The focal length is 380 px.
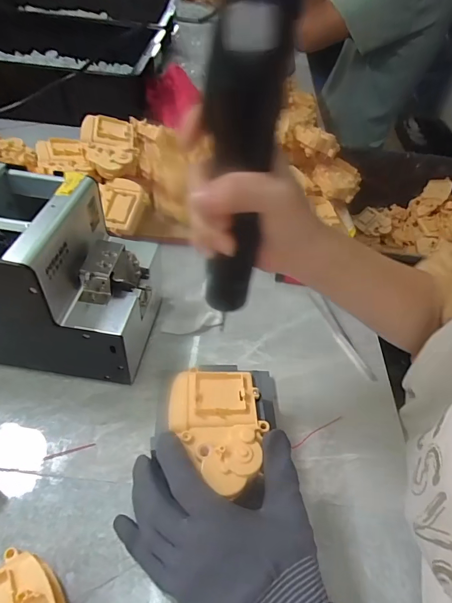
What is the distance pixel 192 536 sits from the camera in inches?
9.30

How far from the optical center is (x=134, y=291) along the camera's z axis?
0.34 meters

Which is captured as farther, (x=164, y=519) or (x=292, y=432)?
(x=292, y=432)

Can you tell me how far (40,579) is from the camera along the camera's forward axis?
23.6 cm

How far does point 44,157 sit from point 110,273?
288 millimetres

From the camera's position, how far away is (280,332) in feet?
1.41

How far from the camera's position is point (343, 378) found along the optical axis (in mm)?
390

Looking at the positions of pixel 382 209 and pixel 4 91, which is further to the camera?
pixel 382 209

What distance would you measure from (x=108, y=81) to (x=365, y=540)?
802 millimetres

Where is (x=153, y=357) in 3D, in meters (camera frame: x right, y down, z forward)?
(-0.076, 0.058, 0.392)

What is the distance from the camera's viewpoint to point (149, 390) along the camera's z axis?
0.36m

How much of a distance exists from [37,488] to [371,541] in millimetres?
265

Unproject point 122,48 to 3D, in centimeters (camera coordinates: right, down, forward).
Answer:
(-26.9, -65.6, 97.7)

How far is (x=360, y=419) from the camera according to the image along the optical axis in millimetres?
364

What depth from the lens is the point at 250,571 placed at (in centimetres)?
22.4

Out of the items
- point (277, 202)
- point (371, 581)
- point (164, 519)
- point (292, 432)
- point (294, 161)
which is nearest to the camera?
point (277, 202)

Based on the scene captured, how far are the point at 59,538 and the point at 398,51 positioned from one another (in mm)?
1086

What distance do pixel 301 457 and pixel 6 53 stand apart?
3.823 feet

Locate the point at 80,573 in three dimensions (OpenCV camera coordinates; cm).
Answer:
(-10.2, 19.1, 26.4)

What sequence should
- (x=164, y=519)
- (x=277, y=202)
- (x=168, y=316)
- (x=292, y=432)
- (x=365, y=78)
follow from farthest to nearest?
(x=365, y=78) → (x=168, y=316) → (x=292, y=432) → (x=164, y=519) → (x=277, y=202)

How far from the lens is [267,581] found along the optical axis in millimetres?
225

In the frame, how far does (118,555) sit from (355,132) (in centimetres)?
110.9

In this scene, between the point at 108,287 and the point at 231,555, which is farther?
the point at 108,287
